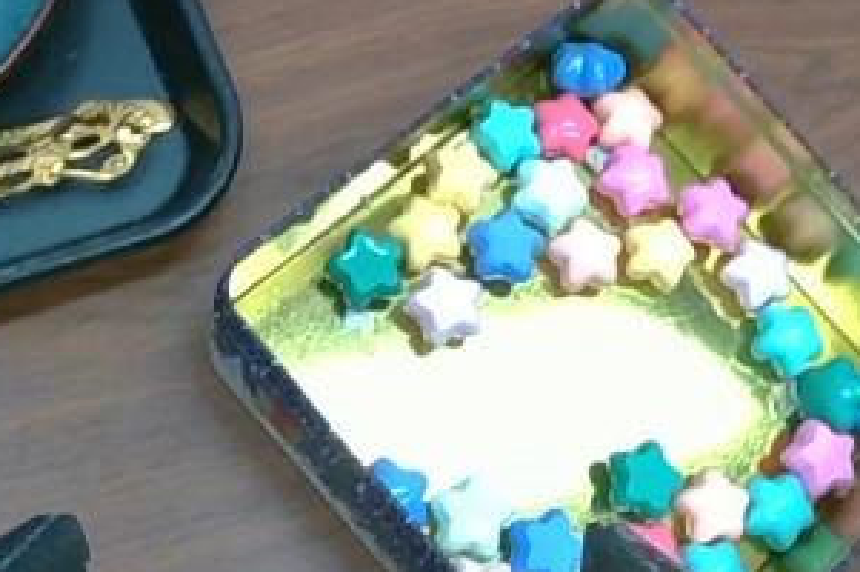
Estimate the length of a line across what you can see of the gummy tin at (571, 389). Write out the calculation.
Physical span: about 18.0 cm
Endpoints: (378, 555), (827, 170)
Apparent span = sqrt((827 - 378)^2 + (555 - 170)^2) = 591 px
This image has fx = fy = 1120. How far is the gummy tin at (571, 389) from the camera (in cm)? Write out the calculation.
Depth = focal length * physical span / apparent span = 1120 * 18.0 / 591 = 34.1 cm
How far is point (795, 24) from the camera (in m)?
0.411
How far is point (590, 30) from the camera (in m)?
0.360
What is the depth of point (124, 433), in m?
0.324
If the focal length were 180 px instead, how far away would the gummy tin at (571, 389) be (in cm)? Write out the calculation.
Depth = focal length * physical span / apparent span = 180 * 18.0 / 591 = 5.5 cm
